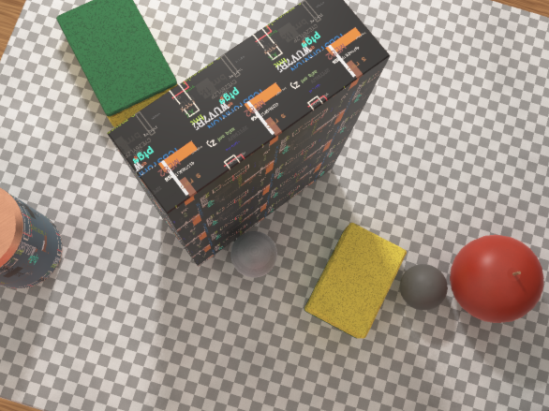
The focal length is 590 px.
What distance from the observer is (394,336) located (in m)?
0.556

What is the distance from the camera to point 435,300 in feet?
1.731

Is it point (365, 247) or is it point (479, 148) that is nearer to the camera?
point (365, 247)

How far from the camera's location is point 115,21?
57.5 cm

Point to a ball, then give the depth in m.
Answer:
(423, 286), 0.525 m

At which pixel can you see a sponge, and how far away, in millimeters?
[355,281], 532 millimeters

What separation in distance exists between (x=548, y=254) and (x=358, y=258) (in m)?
0.197

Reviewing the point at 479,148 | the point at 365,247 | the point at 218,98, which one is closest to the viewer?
the point at 218,98

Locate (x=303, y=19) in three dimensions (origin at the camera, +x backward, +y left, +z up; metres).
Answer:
(-0.361, -0.017, 0.112)

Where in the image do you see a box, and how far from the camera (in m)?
(254, 124), 0.345 m

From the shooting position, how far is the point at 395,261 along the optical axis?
53.8 centimetres

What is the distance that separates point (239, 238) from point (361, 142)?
0.532ft

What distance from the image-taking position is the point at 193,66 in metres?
0.607

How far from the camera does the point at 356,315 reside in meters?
0.525

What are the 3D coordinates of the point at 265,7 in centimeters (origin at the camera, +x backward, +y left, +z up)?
(-62.6, 0.9, 20.6)

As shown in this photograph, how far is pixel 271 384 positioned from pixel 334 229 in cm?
15.8

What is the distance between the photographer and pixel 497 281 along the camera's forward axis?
19.70 inches

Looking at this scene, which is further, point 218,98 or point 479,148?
point 479,148

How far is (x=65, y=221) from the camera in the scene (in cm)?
56.4

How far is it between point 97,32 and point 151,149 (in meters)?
0.286
